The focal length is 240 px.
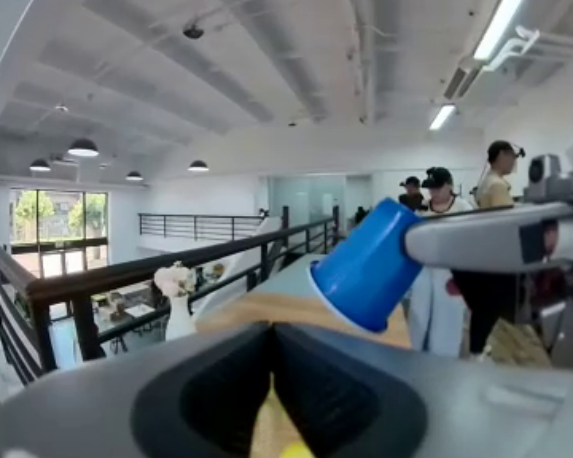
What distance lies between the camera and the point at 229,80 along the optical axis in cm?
410.1

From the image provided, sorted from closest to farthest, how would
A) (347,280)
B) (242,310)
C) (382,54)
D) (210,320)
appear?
(347,280)
(210,320)
(242,310)
(382,54)

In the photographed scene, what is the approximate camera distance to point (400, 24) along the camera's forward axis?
2.276 meters

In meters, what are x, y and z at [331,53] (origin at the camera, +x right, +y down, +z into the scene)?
(0.759, -2.713, 3.152)

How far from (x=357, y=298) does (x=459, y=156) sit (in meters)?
6.500

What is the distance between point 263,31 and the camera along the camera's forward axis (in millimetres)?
2666

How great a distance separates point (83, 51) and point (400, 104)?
609.0 cm

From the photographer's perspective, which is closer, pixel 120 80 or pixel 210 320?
pixel 210 320

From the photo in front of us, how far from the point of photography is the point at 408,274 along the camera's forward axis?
146 mm

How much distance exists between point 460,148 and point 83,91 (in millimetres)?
8292

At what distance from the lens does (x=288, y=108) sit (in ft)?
17.825

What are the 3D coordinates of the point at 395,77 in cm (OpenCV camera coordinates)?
(197.4, -261.4, 357.2)

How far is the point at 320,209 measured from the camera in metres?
6.243

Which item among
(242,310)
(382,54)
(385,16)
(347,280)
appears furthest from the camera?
(382,54)

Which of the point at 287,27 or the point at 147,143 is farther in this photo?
the point at 147,143

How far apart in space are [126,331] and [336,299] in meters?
0.937

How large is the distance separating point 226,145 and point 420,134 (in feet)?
16.849

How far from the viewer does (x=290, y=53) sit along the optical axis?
3154mm

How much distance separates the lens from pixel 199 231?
6.790 meters

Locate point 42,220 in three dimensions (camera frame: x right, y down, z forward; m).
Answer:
(-6.667, -0.048, 4.749)

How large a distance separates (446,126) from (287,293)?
596.7 centimetres

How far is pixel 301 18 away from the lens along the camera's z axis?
94.49 inches
